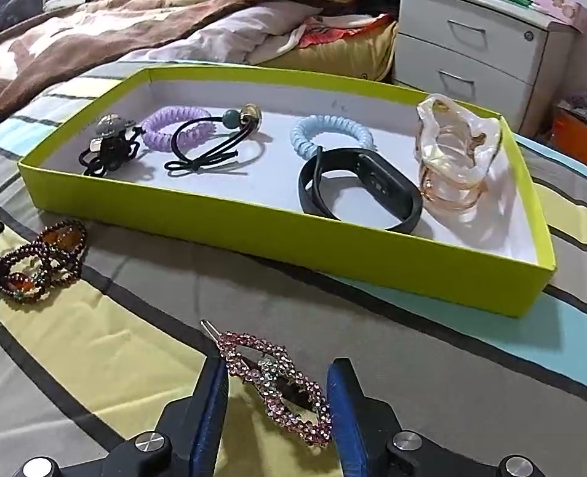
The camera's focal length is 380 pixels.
| the hair clip near [278, 384] observed depth | 0.122 metres |
| nearer item, the tray near [278, 256] vs the surface at [376, 196] | the tray near [278, 256] |
| range the surface at [552, 119] to the surface at [211, 279] | 1.115 metres |
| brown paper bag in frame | no |
